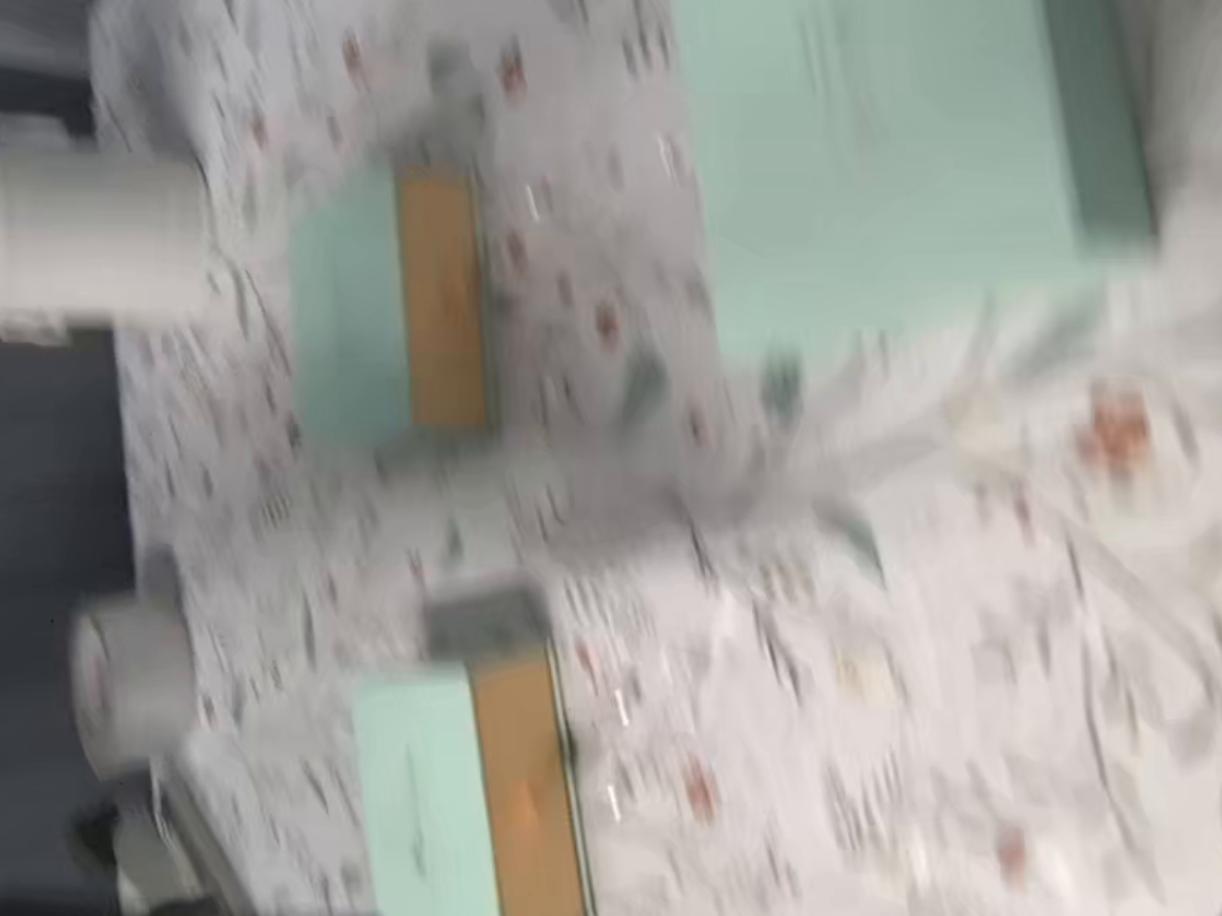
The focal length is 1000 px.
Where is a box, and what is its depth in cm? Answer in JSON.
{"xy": [897, 39], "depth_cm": 20.6}
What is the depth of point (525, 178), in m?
0.361
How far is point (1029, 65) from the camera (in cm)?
18.6
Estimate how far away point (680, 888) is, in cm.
31.2
